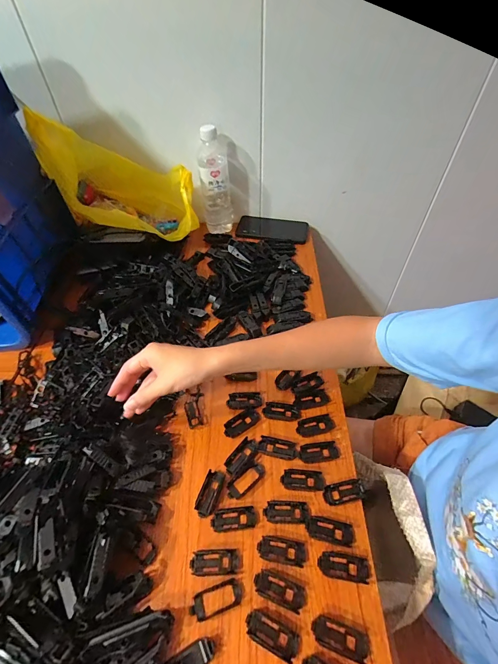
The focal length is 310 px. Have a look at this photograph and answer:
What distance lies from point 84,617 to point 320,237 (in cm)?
80.0

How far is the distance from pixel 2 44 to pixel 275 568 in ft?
3.075

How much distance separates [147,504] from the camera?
36.0 centimetres

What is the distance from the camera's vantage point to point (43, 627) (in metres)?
0.271

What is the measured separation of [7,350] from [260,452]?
44.9 cm

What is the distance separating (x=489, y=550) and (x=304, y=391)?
0.809 feet

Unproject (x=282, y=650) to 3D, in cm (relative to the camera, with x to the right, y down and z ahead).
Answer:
(3.1, 29.1, 28.0)

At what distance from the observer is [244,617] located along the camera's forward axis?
29.8 cm

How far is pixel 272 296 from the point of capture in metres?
0.562

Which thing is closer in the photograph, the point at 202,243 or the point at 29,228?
the point at 29,228

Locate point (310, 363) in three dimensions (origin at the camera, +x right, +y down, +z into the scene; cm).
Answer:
(7.4, 3.8, 37.3)

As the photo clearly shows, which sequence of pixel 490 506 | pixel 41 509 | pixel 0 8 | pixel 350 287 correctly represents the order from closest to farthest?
pixel 490 506
pixel 41 509
pixel 0 8
pixel 350 287

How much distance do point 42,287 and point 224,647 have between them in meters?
0.562

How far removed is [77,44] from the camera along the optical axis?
21.05 inches

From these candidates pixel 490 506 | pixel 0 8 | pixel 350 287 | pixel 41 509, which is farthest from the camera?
pixel 350 287

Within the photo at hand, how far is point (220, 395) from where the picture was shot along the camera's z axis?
1.483ft

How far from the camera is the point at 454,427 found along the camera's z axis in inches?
20.92

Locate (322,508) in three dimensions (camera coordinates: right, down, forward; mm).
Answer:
(85, 205, 356)

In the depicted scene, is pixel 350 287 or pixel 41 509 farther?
pixel 350 287

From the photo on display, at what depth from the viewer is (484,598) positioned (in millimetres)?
270

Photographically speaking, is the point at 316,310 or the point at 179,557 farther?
the point at 316,310

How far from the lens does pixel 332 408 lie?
43.2cm

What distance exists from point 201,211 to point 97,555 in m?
0.645
